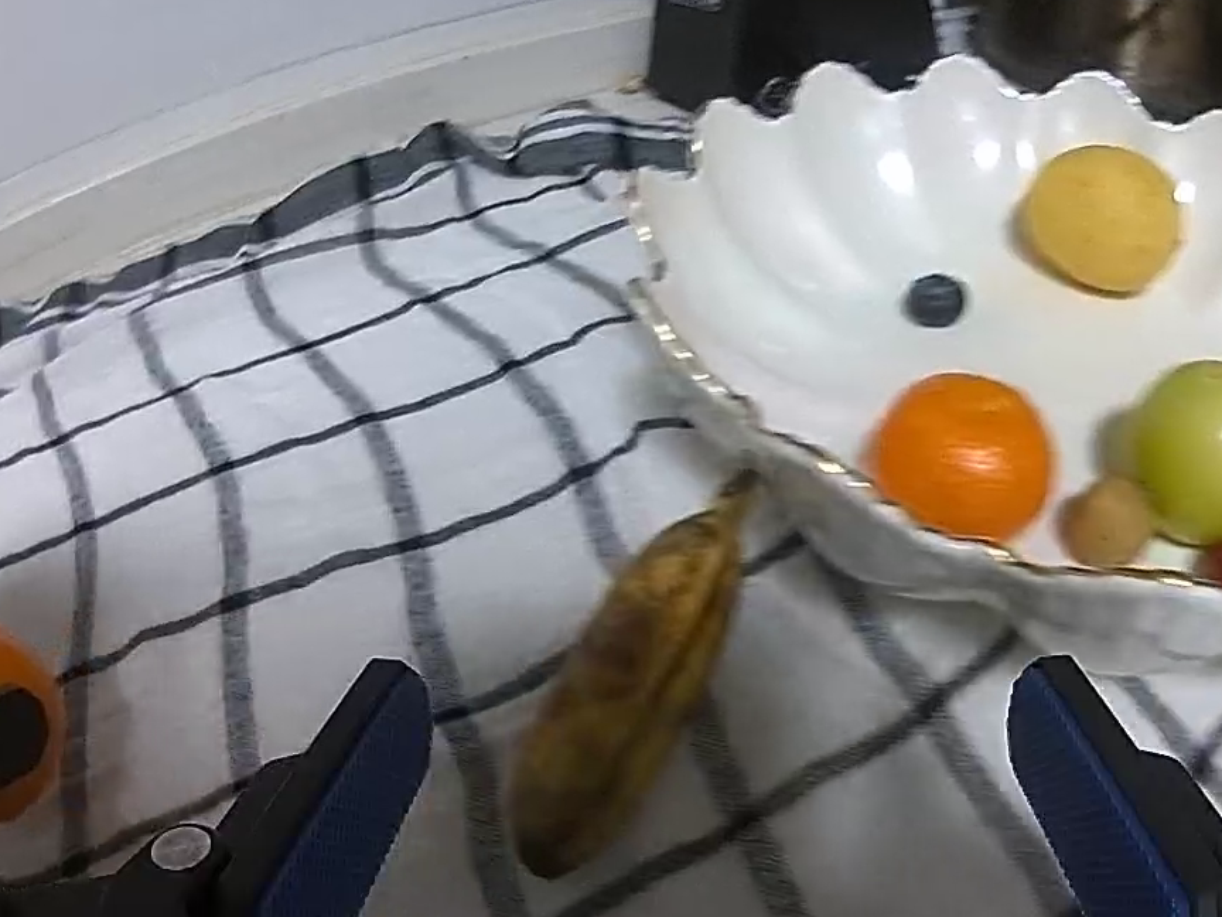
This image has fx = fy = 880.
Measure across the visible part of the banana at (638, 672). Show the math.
Actual span ≈ 3.0 cm
Opposite edges: (576, 638), (699, 706)
Span in pixels = √((699 - 576)² + (706 - 638)²) = 141 px
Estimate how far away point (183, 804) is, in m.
0.165
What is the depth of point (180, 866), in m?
0.066
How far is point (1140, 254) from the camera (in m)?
0.282
